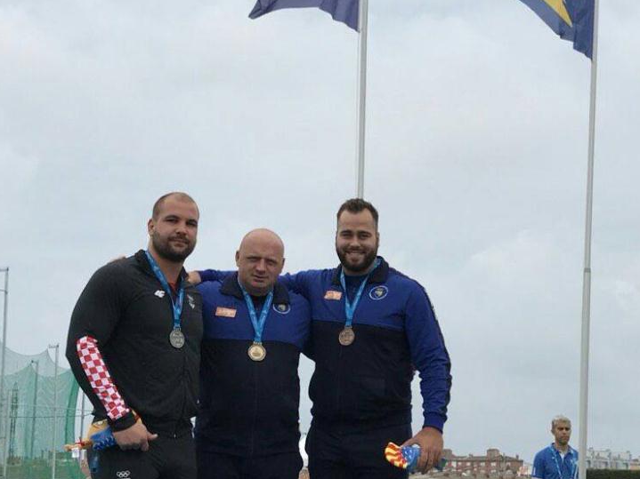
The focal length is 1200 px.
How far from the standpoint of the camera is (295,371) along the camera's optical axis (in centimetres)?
520

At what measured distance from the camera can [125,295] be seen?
15.7ft

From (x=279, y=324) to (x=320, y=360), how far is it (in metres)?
0.24

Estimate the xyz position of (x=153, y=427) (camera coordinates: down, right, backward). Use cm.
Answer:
(74, -65, -471)

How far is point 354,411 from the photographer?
200 inches

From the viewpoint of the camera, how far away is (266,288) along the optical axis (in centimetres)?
520

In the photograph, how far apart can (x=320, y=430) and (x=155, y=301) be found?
0.94 meters

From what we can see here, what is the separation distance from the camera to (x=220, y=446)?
5.08 meters

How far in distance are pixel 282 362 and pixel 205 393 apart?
361 mm

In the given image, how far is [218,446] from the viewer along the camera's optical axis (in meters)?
5.08

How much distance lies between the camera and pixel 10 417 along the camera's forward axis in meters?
32.8

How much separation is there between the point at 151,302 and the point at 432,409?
1.26 metres

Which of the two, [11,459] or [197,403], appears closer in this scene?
[197,403]

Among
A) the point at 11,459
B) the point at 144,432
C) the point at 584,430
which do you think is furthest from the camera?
the point at 11,459

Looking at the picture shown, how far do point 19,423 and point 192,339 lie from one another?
97.0ft

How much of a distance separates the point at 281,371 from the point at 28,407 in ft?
97.6

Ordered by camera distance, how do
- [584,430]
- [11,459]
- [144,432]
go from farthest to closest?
1. [11,459]
2. [584,430]
3. [144,432]

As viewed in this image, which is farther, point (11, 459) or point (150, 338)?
point (11, 459)

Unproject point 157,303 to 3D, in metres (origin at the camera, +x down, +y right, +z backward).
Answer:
(0.26, -0.65, -4.84)

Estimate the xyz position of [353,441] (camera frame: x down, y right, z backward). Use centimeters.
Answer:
(86, 14, -508)

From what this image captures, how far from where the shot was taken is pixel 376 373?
5.11m

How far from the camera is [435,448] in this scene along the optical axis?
494 centimetres

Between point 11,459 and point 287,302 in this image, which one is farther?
point 11,459
